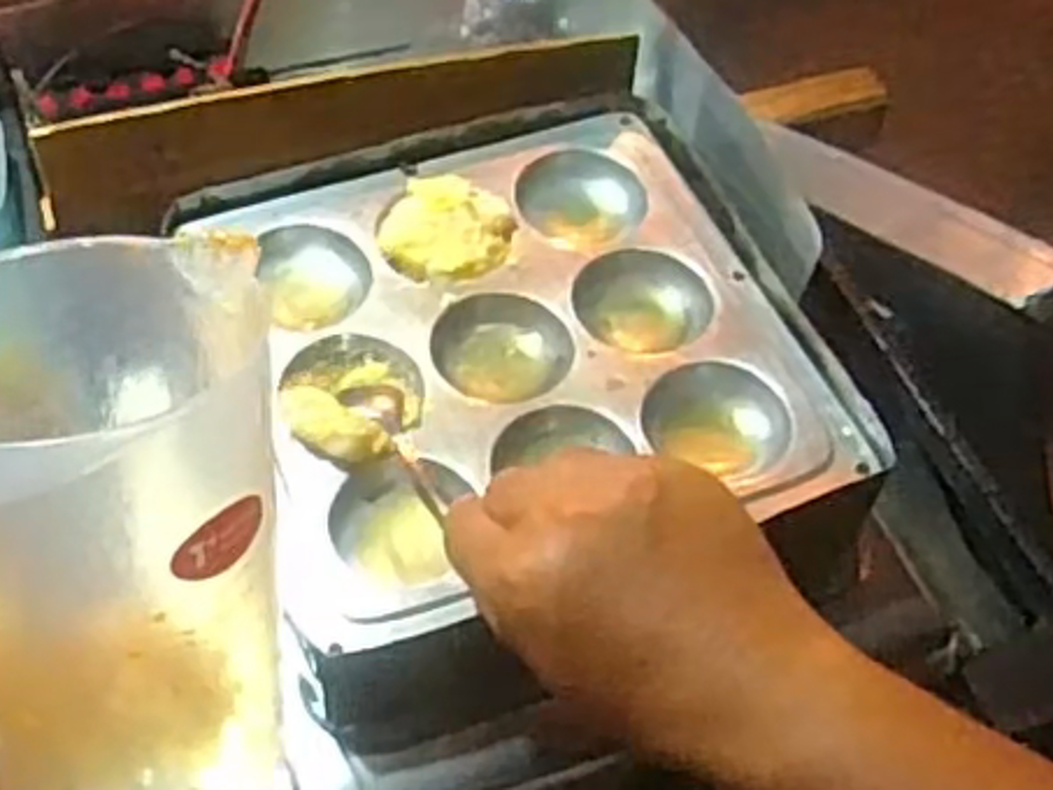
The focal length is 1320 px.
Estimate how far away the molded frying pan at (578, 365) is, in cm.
60.0
